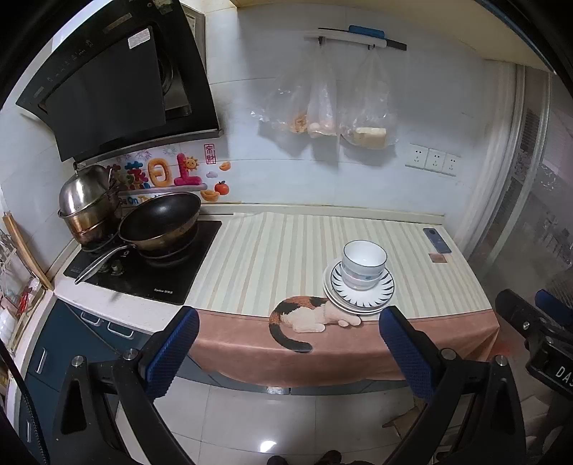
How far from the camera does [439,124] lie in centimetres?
57.3

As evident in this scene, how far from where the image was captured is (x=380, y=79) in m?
0.462

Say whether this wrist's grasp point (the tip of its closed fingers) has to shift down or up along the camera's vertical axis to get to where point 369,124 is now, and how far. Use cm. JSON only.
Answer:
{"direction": "up", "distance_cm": 39.2}

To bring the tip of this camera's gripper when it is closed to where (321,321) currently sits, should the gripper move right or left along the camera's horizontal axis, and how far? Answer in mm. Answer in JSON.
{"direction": "right", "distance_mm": 83}

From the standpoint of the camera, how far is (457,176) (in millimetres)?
691

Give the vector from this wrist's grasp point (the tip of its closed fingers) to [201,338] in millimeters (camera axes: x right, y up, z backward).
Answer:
(-211, -198, -336)

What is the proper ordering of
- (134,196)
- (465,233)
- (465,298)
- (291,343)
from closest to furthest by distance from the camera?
1. (291,343)
2. (465,298)
3. (465,233)
4. (134,196)

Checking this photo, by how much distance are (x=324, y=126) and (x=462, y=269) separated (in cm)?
69.9

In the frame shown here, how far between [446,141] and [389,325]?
86.8 cm

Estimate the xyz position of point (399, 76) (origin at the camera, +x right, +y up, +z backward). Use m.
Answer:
(0.366, 0.545, -0.490)

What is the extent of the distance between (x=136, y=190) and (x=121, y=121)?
1.539 feet

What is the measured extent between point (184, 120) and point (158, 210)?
354 millimetres

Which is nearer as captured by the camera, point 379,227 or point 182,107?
point 182,107

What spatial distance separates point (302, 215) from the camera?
870 mm

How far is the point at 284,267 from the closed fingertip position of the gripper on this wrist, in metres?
0.526

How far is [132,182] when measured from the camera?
2.649 feet

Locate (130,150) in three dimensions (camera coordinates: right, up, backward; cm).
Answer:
(-59.2, 34.9, -61.2)

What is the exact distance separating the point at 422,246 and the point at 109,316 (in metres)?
1.121

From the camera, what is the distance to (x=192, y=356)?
50.6 centimetres

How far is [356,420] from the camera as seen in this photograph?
2.710 feet

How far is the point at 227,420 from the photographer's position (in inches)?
32.62

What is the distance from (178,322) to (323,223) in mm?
773

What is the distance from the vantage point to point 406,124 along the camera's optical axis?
23.70 inches

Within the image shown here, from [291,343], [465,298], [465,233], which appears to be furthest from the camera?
[465,233]

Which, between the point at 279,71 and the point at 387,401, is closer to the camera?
the point at 279,71

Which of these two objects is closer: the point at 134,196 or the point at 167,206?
the point at 167,206

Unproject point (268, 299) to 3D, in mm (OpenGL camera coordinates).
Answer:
(-53, -151, -564)
